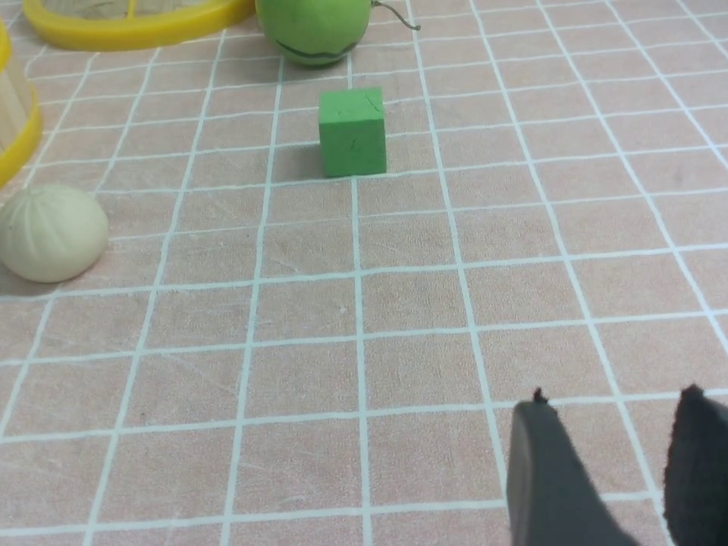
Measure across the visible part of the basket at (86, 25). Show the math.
Real size ≈ 15.7 cm
Edge pixels: (31, 25), (229, 25)
Size in pixels = 229 - 31 = 198 px
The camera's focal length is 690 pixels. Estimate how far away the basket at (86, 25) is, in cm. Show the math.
Distance = focal length × real size / size in pixels = 690 × 15.7 / 198 = 54.7 cm
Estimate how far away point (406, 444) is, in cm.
25.5
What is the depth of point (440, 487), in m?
0.241
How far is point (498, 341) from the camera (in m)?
0.286
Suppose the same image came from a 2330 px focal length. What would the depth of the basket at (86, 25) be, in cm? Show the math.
Distance = focal length × real size / size in pixels = 2330 × 15.7 / 198 = 184.8 cm
